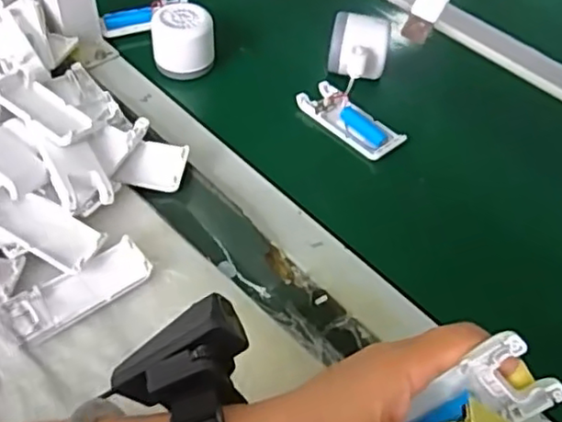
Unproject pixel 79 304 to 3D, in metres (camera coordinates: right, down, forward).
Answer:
(-0.141, 0.065, 0.446)

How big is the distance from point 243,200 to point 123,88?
0.588 ft

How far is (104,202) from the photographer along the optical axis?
0.488 meters

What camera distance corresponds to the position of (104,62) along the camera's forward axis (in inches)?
24.96

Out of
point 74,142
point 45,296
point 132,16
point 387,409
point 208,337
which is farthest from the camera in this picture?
point 132,16

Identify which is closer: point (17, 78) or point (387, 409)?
point (387, 409)

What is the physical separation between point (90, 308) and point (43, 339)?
0.036 meters

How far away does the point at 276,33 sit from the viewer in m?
0.779

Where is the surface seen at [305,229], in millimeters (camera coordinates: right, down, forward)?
(19, 15, 513)

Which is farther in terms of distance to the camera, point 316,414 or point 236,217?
point 236,217

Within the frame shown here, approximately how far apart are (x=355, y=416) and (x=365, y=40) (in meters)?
0.412

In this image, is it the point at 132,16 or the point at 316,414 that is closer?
the point at 316,414

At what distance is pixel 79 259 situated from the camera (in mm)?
464

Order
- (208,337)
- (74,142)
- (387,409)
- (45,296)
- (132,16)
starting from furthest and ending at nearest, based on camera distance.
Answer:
(132,16)
(74,142)
(45,296)
(208,337)
(387,409)

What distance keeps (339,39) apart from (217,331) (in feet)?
1.243

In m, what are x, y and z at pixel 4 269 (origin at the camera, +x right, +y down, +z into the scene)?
(-0.197, 0.042, 0.454)

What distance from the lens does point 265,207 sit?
0.528 metres

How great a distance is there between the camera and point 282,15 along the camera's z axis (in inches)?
30.90

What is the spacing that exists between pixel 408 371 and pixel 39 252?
291 millimetres

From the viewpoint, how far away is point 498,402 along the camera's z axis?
306mm

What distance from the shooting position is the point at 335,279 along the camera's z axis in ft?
1.589

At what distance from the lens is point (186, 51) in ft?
1.997

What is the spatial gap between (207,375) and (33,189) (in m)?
0.243
